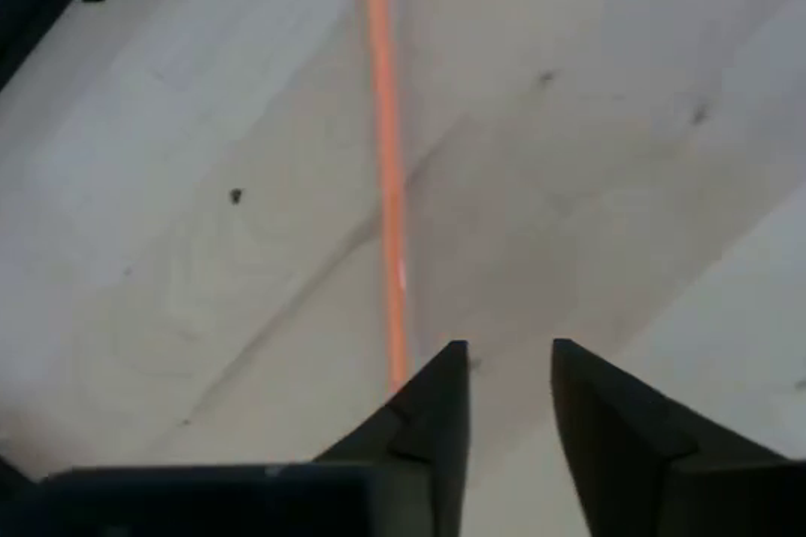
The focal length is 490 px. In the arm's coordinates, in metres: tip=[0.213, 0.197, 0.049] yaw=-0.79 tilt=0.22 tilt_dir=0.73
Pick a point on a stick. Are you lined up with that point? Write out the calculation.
Stick: at (385, 193)
Where the gripper would land: (488, 302)
Error right in the picture: about -0.036 m
Error up in the picture: about 0.038 m
Picture right, in the arm's axes = (cos(yaw), sin(yaw)) = (cos(-0.79), sin(-0.79)) = (0.704, -0.710)
Picture up, in the arm's axes = (-sin(yaw), cos(yaw)) = (0.710, 0.704)
Move = error right * picture right + error up * picture up = -0.036 * (0.704, -0.710) + 0.038 * (0.710, 0.704) = (0.002, 0.052) m
Goal = tip + move = (0.213, 0.197) + (0.002, 0.052) = (0.215, 0.249) m
Distance to move = sqrt(0.002^2 + 0.052^2) = 0.052 m
Lined up (within 0.02 m)? 0.052 >= 0.02, so no
